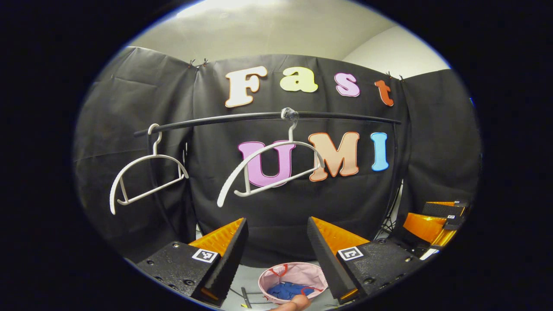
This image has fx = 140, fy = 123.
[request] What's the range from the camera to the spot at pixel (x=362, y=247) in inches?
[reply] Roughly 2.4 inches from the viewpoint.
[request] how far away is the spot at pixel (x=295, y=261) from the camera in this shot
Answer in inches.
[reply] It's about 31.9 inches away.
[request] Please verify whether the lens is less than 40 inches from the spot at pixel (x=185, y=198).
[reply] Yes
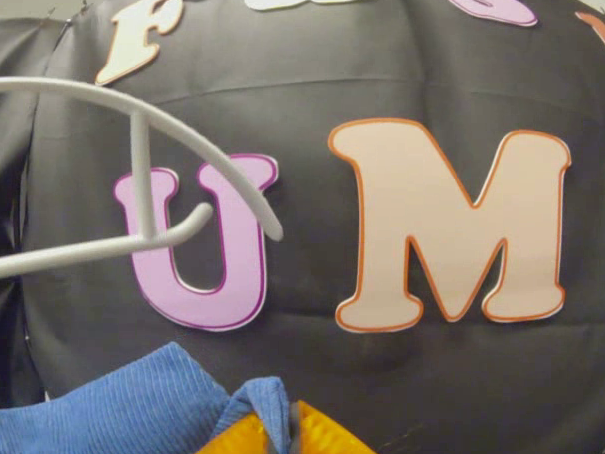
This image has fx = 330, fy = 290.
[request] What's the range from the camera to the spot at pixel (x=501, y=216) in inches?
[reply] Roughly 14.5 inches from the viewpoint.
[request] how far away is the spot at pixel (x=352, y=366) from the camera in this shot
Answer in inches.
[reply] It's about 16.0 inches away.
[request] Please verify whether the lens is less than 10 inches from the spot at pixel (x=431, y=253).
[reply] No
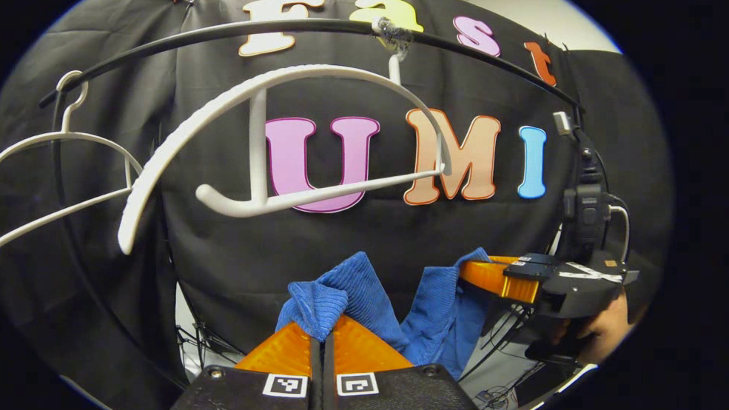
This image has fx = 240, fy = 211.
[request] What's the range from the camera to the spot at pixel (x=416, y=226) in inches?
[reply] Roughly 26.0 inches from the viewpoint.
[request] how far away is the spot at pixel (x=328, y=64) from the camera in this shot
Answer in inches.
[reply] It's about 21.5 inches away.
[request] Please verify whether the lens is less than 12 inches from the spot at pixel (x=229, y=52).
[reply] No
